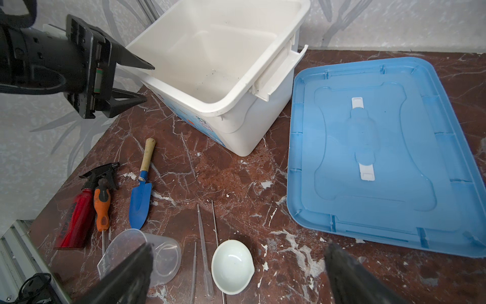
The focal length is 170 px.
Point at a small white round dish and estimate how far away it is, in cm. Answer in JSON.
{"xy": [231, 264], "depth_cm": 27.0}
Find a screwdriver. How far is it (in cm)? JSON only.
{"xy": [102, 198], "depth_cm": 39.4}
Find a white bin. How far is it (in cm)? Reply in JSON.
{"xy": [220, 48], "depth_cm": 42.9}
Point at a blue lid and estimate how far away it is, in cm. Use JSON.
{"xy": [385, 182], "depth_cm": 26.7}
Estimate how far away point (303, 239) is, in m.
0.269
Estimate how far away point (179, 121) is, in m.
0.476
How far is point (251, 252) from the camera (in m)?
0.282
